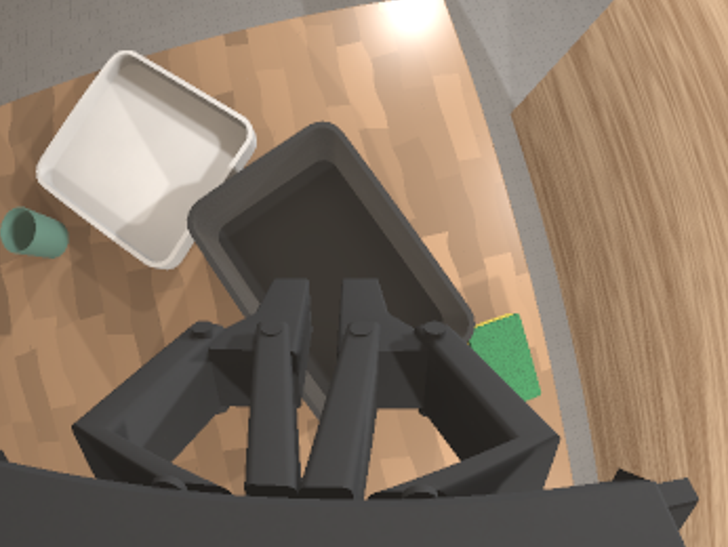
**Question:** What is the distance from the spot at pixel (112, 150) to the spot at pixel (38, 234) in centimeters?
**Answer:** 12.7

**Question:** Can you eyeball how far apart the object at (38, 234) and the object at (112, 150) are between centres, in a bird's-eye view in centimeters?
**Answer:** 14.0

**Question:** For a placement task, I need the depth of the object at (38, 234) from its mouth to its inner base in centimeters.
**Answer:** 6.8

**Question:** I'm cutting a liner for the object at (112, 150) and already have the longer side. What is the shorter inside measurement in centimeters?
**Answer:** 16.6

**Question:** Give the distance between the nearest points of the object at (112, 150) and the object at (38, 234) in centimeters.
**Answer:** 2.2

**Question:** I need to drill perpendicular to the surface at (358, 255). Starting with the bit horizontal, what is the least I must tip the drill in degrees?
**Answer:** 90

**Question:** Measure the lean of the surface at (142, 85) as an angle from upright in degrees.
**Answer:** 89

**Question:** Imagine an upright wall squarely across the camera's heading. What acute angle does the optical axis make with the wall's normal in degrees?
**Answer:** 85

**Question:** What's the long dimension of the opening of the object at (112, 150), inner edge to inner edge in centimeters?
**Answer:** 18.4

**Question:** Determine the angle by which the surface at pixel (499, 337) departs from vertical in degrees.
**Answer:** 90

